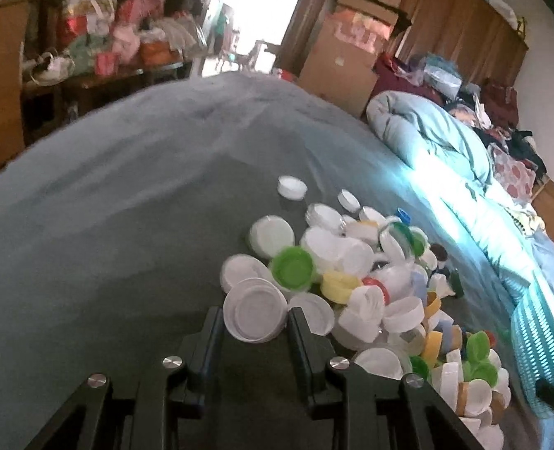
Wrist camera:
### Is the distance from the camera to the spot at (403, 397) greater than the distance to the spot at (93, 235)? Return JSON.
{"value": false}

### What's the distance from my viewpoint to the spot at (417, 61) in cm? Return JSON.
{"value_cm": 135.3}

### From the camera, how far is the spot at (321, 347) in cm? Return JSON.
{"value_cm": 9.1}

